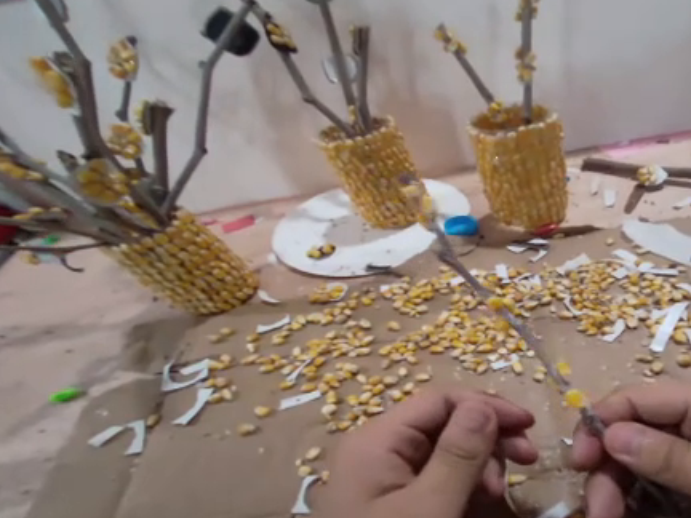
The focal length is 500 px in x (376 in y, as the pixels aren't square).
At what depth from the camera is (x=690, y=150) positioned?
0.479 meters

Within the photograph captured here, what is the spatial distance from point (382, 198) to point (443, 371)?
0.241 m

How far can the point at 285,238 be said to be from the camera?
1.891ft

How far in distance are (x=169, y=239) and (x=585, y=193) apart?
366 millimetres

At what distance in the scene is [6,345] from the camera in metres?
0.586

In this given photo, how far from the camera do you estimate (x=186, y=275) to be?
0.466 metres

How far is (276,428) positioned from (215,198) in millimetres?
417

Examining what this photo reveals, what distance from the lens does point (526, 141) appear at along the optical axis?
37.5cm

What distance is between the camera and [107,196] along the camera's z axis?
0.335 metres

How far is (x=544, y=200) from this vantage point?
1.370ft

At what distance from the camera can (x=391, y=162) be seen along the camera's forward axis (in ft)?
1.552

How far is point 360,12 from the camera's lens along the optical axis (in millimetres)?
526

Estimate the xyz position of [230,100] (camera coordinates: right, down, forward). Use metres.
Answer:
(-0.105, -0.213, 0.605)

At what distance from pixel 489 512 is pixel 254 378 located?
0.220 meters

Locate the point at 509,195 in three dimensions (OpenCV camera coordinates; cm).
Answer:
(13.9, -7.4, 42.2)

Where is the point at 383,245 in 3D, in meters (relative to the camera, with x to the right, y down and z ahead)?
(0.039, -0.016, 0.501)
